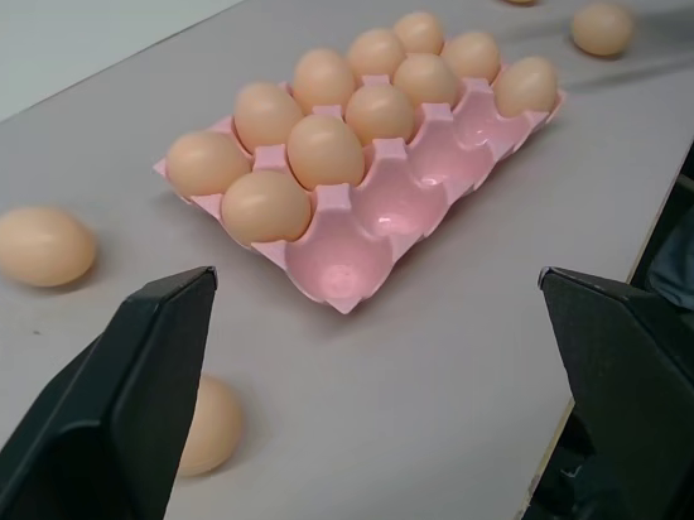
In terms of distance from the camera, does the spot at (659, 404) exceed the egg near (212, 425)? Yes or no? No
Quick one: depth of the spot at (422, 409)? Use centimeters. Around 20.7 cm
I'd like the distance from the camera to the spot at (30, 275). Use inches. Around 8.6 in
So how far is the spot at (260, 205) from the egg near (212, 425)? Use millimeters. Around 99 mm
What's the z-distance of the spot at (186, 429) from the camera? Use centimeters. Around 8.5 cm
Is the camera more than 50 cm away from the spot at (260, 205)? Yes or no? No
